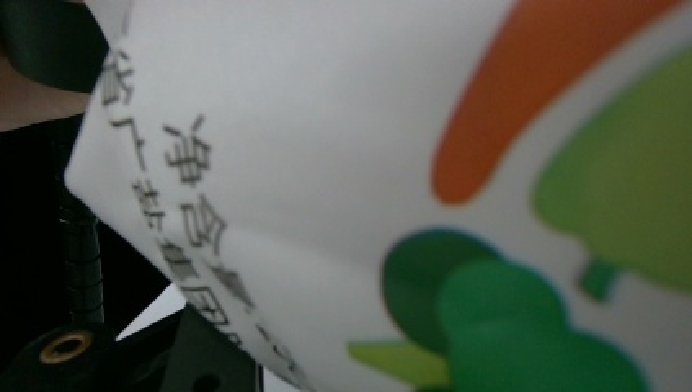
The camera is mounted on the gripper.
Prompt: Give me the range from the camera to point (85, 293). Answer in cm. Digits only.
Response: 12.9

